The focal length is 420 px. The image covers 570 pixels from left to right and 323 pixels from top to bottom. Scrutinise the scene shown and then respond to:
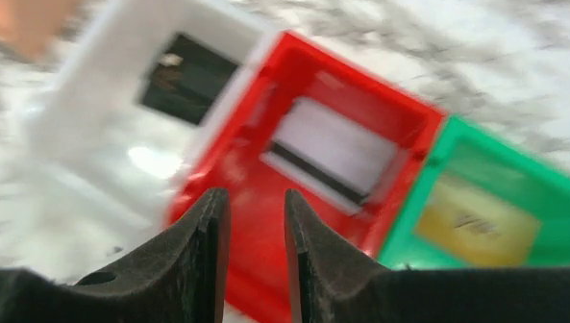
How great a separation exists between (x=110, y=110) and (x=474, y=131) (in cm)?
27.4

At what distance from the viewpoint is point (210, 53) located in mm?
350

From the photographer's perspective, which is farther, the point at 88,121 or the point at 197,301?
the point at 88,121

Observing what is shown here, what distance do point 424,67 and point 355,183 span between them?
0.118 m

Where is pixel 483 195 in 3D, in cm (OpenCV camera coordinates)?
(15.0, 2.6, 32.2)

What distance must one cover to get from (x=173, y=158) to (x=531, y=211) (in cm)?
27.5

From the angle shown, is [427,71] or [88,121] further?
[427,71]

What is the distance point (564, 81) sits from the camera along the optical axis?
13.83 inches

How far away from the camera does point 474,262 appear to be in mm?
314

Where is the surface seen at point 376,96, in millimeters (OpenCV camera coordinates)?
(59, -43, 274)

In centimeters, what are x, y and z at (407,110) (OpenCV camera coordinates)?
(7.7, -3.3, 26.6)

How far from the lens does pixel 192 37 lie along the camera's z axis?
35.1 cm

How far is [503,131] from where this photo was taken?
0.343 metres

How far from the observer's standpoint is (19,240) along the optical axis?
1.063 feet

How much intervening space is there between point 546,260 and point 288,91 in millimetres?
216

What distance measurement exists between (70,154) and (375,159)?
9.48 inches

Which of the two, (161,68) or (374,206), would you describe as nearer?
(374,206)

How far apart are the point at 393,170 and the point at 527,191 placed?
89 mm

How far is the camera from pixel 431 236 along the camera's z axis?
0.318m

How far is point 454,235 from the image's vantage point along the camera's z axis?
1.042 ft

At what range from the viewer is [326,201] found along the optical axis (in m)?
0.326

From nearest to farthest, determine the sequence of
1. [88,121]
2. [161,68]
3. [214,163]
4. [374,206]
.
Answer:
[214,163]
[374,206]
[88,121]
[161,68]

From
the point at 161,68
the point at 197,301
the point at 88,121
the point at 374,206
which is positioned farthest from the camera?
the point at 161,68
